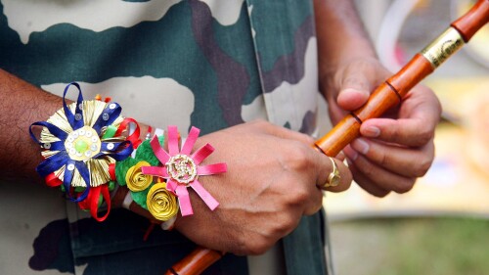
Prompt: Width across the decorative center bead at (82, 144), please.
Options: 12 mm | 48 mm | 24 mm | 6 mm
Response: 24 mm

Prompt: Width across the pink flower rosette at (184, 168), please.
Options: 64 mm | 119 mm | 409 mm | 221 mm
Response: 64 mm

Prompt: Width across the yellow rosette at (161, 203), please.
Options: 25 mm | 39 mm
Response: 25 mm

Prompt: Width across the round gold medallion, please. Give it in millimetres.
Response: 22 mm

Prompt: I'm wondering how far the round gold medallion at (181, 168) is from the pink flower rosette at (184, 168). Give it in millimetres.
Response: 2 mm

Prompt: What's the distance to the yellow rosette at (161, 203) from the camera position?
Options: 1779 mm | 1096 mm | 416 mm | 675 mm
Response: 675 mm

